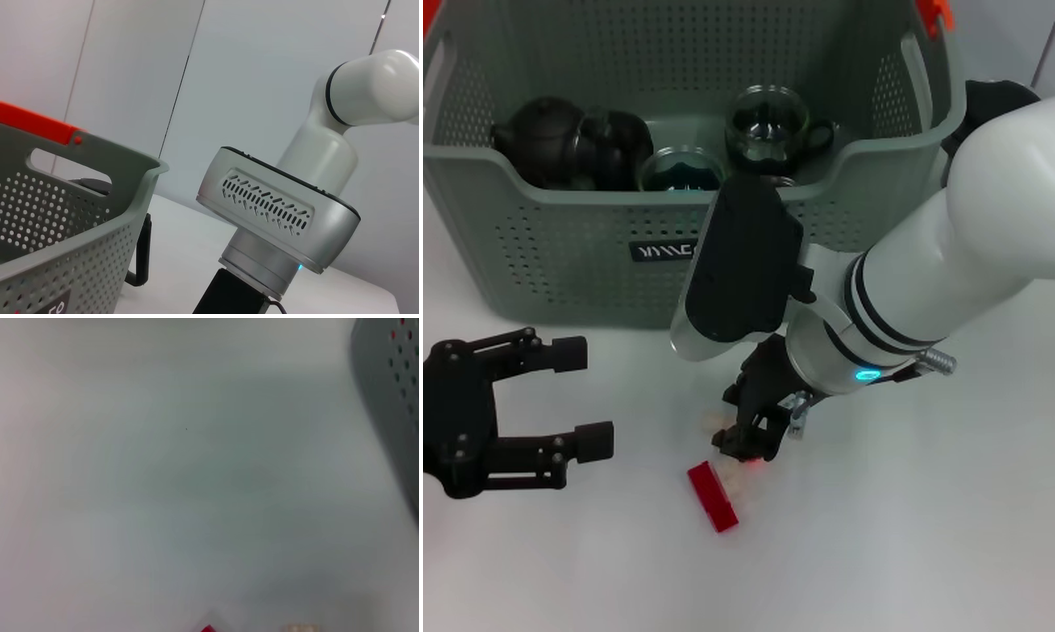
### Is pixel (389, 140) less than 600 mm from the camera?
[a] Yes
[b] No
b

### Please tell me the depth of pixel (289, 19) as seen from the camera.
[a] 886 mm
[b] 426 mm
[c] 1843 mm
a

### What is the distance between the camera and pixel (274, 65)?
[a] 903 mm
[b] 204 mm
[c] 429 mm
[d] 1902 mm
a

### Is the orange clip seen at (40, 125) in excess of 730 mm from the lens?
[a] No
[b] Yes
a

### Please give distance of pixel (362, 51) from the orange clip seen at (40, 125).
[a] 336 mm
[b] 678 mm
b

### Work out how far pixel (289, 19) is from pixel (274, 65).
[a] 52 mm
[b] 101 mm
b

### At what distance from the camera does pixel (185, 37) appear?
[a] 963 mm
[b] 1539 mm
a

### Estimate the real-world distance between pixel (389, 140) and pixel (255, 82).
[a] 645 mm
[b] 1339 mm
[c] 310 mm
c

